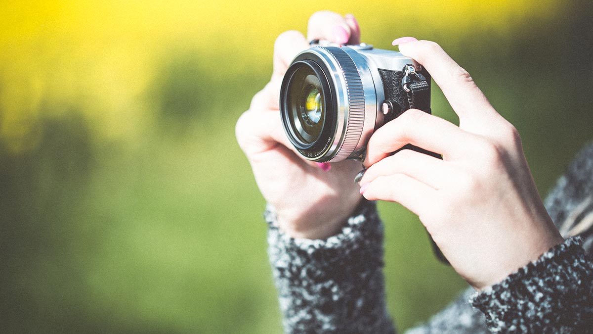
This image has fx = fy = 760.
d(the lens front element at 306,104, the lens focus ring at 353,103):
5 cm
the camera depth (from camera):
40 cm
camera distance the lens front element at 306,104 minus the point at 412,180:
6 cm
the camera strap lug distance from lens:
40 cm
real distance the camera strap lug at 416,88 to the camera at 347,97:
4 cm
